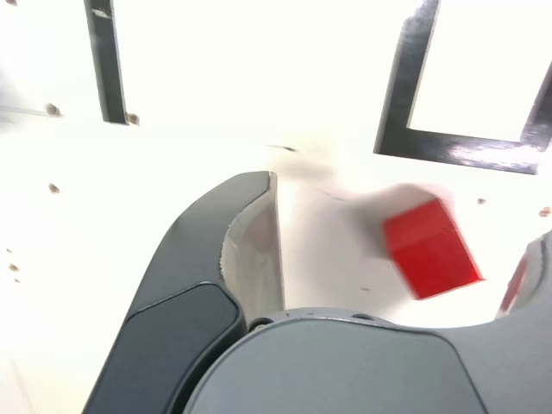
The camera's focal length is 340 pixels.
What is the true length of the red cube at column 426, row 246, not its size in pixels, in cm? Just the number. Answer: 5.4
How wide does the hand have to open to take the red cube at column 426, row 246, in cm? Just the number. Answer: 3.8
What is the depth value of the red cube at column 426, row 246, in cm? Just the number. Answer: 18.9
